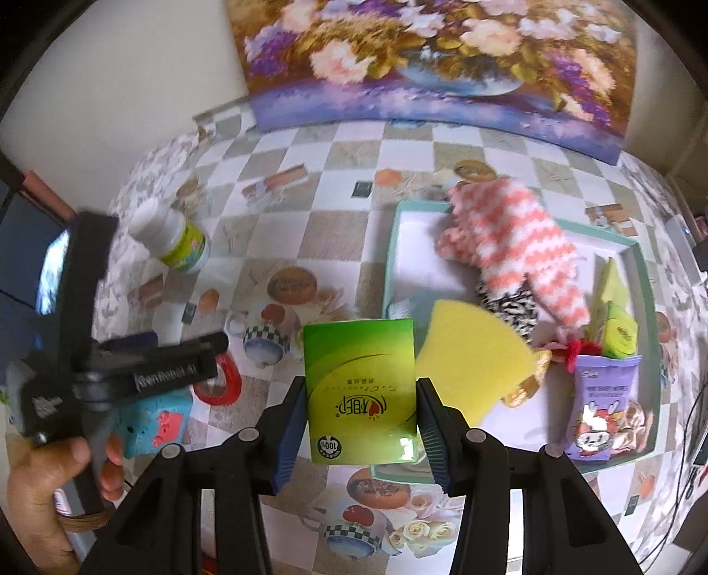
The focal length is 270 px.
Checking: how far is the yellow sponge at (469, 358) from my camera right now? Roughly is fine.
15 cm
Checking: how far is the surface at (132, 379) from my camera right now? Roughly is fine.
9 cm
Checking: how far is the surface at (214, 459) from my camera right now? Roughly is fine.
7 cm
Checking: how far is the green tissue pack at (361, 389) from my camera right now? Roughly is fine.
10 cm
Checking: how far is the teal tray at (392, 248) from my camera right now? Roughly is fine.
22 cm
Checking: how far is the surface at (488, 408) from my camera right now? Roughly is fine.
14 cm
